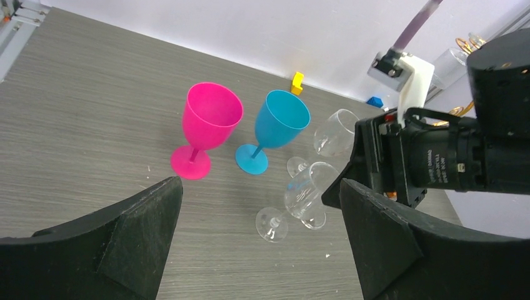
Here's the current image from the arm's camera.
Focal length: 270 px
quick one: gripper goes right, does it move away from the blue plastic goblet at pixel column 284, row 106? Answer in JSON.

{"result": false}

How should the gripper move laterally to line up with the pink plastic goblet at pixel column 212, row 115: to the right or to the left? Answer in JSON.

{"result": "left"}

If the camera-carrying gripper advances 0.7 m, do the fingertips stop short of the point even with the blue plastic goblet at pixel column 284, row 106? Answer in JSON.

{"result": false}

